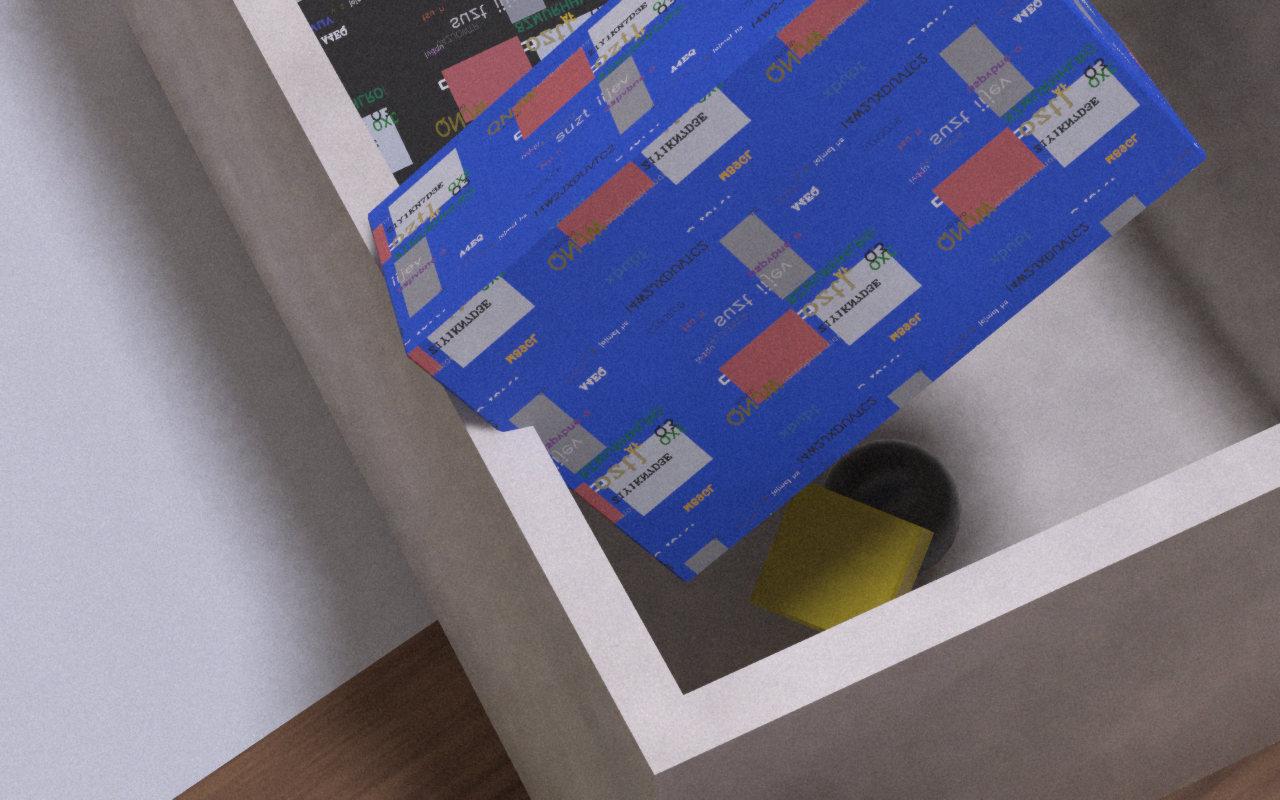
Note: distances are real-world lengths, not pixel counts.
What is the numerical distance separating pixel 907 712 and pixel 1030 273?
10.5 cm

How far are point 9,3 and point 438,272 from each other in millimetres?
343

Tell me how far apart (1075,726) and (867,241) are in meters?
0.144

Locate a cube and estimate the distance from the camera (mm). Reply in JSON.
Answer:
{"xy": [837, 559], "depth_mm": 790}

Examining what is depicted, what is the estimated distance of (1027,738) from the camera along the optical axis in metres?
0.734

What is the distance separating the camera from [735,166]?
2.165 ft

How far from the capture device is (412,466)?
784 millimetres

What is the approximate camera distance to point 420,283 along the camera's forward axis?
2.241 feet

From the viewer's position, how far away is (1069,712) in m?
0.733

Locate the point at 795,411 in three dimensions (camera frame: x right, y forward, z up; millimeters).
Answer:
(36, 702, -3)

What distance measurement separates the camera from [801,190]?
66.7 centimetres

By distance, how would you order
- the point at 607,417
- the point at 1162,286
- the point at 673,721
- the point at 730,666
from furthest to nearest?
the point at 1162,286 > the point at 730,666 > the point at 607,417 > the point at 673,721

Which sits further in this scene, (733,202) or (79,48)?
(79,48)

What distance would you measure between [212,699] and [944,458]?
22.1 centimetres

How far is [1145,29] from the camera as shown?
0.859 metres

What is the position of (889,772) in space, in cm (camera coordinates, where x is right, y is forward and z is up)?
(5.9, 70.8, -8.7)

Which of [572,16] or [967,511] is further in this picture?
[967,511]

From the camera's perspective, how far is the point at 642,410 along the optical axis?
27.25 inches
